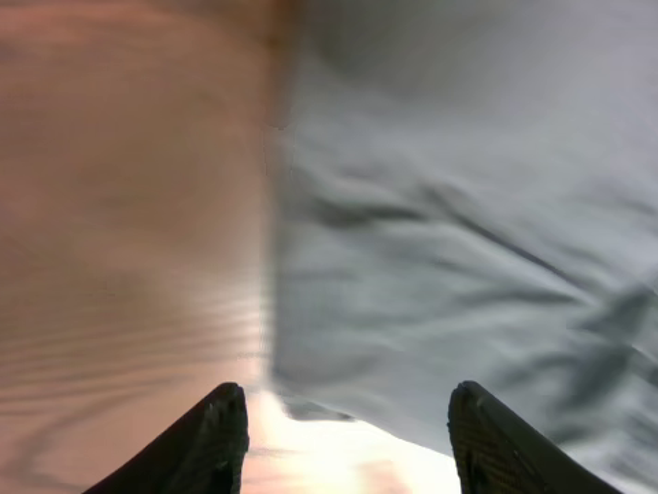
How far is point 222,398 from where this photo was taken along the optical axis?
0.084 meters

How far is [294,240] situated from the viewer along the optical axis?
0.776 ft

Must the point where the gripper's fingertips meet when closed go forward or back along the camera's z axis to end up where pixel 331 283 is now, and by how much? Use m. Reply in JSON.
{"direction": "forward", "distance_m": 0.149}

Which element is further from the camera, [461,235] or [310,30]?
[461,235]

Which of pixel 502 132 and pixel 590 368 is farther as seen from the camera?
pixel 590 368

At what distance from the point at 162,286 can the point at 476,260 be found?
0.171m

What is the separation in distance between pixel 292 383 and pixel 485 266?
13.0 centimetres

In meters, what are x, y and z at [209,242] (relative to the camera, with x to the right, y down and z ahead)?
(-0.063, -0.003, 0.236)

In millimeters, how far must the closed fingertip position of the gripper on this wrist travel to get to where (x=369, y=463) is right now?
213

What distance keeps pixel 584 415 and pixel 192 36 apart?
30.9 cm

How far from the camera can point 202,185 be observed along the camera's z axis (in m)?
0.228

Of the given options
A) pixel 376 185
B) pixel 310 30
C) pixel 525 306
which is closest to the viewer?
pixel 310 30

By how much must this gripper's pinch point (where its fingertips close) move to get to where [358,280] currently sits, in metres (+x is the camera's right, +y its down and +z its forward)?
(0.013, -0.016, 0.148)

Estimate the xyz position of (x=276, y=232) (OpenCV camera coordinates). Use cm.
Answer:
(-2.7, -0.8, 23.5)

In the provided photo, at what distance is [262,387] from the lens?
26.3 cm

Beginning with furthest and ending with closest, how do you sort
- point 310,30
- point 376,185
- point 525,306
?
1. point 525,306
2. point 376,185
3. point 310,30

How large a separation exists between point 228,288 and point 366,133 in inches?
4.33

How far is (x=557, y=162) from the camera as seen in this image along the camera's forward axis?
0.225m

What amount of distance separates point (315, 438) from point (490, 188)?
0.592 ft

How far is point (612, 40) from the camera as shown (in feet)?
0.679

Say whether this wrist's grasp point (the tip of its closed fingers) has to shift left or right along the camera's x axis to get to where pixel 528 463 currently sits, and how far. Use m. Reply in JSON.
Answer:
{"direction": "right", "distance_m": 0.024}

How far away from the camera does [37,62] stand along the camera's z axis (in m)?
0.210

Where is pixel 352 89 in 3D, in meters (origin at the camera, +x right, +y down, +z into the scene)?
(0.012, -0.076, 0.214)

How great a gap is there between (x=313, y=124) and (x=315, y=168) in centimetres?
2.1

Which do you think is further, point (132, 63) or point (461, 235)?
point (461, 235)

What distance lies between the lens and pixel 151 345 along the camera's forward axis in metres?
0.254

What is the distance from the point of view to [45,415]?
0.268 metres
